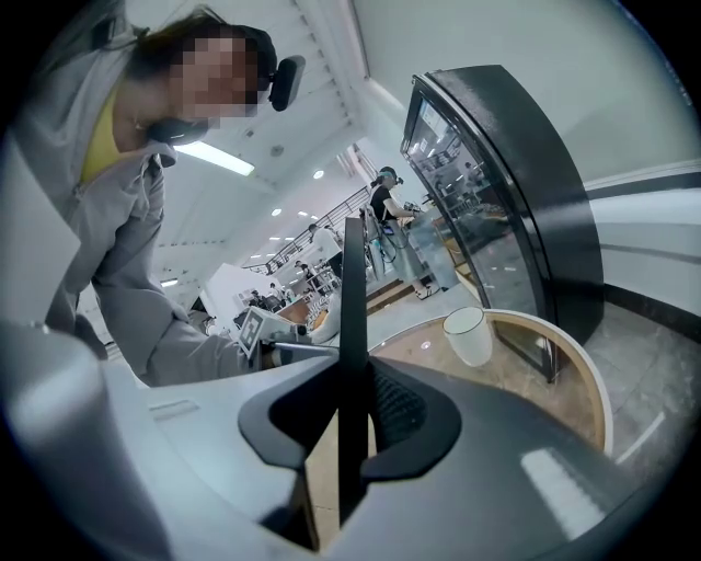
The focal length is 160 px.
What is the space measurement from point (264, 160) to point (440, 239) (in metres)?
2.766

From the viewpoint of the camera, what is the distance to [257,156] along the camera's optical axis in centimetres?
196.6

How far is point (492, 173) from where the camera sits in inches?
11.01

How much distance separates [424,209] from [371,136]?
1627 mm

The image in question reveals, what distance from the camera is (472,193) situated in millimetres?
391

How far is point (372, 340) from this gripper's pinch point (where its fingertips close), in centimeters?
163.4

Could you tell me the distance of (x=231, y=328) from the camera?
13.406 feet

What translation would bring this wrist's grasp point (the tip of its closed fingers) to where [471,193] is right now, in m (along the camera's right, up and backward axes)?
(0.354, 0.295, -0.289)

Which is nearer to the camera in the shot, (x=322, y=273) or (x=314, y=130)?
(x=314, y=130)

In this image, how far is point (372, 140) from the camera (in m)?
2.303

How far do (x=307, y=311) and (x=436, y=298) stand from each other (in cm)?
224.2

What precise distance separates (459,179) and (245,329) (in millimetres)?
642

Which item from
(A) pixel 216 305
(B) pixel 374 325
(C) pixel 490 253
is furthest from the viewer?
(A) pixel 216 305

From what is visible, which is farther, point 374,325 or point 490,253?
point 374,325

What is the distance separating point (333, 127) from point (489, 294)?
3.223 meters

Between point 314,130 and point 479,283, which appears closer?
point 479,283

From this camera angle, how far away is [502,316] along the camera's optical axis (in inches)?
11.89

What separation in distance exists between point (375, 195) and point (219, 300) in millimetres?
5159

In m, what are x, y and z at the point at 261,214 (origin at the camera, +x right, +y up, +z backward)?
(-1.905, 1.278, -3.064)

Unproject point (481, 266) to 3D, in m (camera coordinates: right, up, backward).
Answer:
(0.508, 0.036, -0.562)

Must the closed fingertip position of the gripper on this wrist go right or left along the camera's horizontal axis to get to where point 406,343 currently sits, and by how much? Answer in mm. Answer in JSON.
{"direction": "right", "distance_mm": 177}

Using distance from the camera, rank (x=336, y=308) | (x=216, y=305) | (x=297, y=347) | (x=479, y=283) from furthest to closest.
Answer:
1. (x=216, y=305)
2. (x=336, y=308)
3. (x=479, y=283)
4. (x=297, y=347)

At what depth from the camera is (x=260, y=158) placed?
2027 millimetres

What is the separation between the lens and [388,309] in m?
2.104

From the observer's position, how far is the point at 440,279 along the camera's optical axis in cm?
156.2

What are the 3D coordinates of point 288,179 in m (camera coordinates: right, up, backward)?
(-1.224, 1.834, -2.768)

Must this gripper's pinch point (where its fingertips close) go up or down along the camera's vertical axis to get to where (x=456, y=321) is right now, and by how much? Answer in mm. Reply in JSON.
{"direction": "down", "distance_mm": 32}
